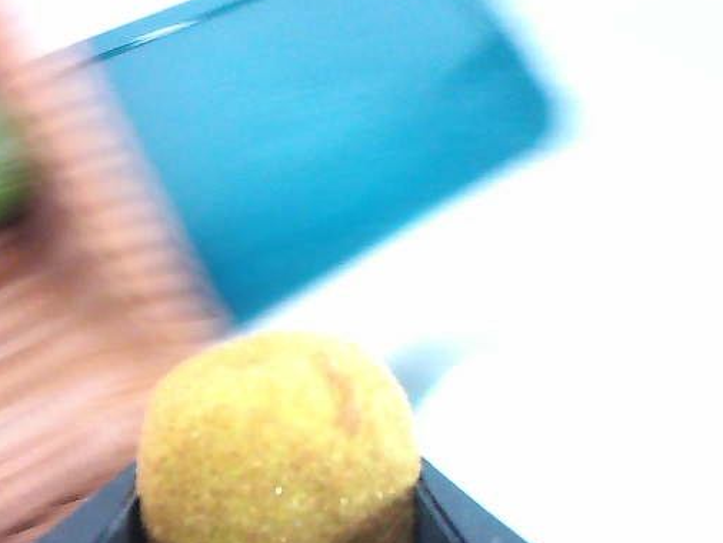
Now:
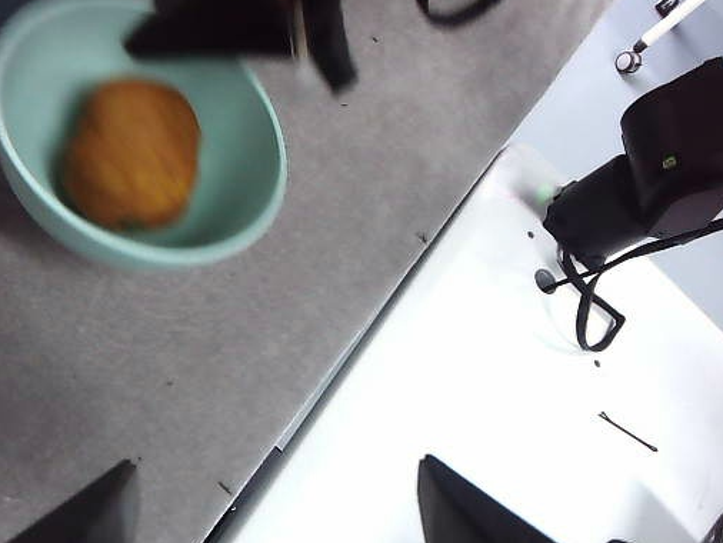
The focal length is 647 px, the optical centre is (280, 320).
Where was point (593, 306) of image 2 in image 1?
out of view
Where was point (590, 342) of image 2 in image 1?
out of view
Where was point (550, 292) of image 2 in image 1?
out of view
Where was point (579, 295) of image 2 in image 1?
out of view
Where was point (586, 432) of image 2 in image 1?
out of view
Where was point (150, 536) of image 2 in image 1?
out of view
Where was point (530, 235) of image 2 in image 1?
out of view
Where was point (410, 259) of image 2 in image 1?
out of view
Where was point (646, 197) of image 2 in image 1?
out of view
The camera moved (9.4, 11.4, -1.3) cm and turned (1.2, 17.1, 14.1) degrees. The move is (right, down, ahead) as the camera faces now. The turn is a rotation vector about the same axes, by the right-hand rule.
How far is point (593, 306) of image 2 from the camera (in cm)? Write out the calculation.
In image 1: out of view, so can't triangulate
Depth: about 49.1 cm
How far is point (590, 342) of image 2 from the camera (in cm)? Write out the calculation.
In image 1: out of view, so can't triangulate
Depth: about 47.8 cm
